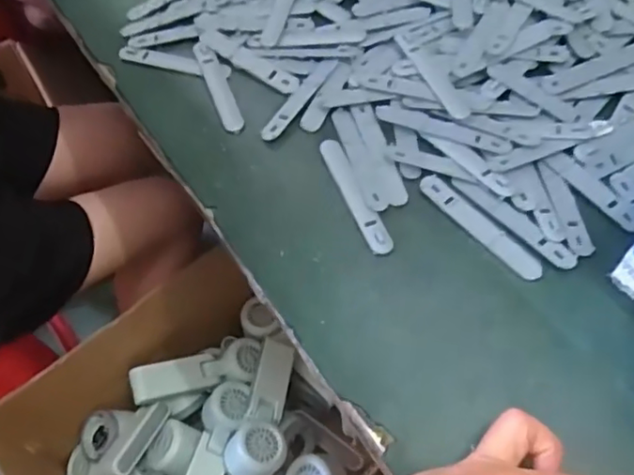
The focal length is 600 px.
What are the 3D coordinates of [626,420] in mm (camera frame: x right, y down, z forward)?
(167, 99, 336)

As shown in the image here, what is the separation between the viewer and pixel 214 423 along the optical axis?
0.68 meters

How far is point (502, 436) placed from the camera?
0.999ft

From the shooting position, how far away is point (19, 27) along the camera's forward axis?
110.5 centimetres

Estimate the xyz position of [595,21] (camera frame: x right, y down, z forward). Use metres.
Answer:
(0.217, -0.169, 0.482)

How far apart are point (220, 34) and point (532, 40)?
0.24 m

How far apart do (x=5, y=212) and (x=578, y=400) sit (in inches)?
22.36

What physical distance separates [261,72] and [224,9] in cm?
7.4

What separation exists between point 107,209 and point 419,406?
1.536ft

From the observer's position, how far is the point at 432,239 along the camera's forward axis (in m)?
0.40

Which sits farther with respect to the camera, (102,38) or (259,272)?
(102,38)

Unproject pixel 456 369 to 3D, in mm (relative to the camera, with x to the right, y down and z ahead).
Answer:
(80, 76, 351)

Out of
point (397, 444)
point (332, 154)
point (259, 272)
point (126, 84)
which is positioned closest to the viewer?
point (397, 444)

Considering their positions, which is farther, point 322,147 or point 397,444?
point 322,147

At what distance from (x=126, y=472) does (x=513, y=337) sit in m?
0.45

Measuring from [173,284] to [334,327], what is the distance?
0.42 m

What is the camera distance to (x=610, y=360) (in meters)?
0.35

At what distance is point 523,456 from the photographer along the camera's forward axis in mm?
302

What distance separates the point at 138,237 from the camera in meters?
0.70

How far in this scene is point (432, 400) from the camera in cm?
34.3

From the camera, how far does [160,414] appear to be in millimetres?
681

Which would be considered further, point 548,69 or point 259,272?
point 548,69

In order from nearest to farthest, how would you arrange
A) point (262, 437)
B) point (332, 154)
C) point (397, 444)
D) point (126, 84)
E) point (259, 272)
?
point (397, 444), point (259, 272), point (332, 154), point (126, 84), point (262, 437)
